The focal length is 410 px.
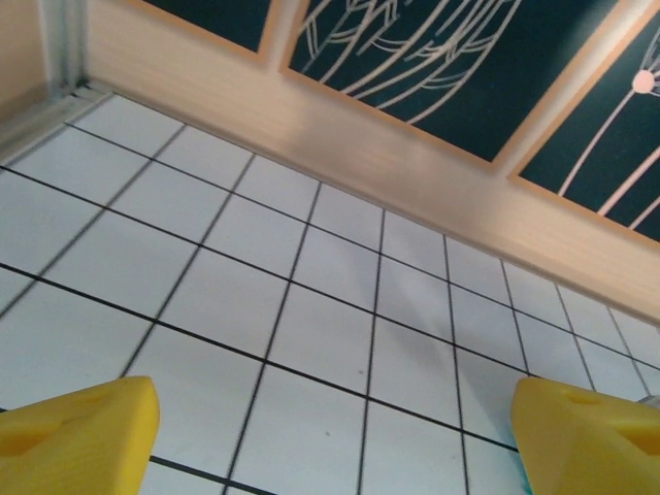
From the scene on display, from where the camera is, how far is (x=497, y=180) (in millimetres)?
582

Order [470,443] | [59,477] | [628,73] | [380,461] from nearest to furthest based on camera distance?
[59,477] < [380,461] < [470,443] < [628,73]

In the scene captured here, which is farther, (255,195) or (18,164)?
(255,195)

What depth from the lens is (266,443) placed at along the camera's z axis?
31.1 centimetres

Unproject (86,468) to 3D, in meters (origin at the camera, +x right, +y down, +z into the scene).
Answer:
(-0.041, 0.037, 0.068)

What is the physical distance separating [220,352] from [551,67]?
490 mm

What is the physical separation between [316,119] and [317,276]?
0.775 ft

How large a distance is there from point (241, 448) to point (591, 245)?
0.592 metres

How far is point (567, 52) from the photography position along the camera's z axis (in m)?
0.469

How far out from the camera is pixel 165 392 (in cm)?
30.9

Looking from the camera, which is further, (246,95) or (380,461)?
(246,95)

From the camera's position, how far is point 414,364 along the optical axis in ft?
1.374

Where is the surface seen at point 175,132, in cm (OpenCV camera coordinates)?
(-20.0, -15.4, 53.2)

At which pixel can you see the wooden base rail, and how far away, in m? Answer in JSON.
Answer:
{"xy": [340, 155], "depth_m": 0.586}

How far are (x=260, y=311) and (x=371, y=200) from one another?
277 mm

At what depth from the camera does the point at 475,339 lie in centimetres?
47.8

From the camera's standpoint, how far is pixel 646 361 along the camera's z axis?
22.93 inches

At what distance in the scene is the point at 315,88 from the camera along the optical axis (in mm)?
536
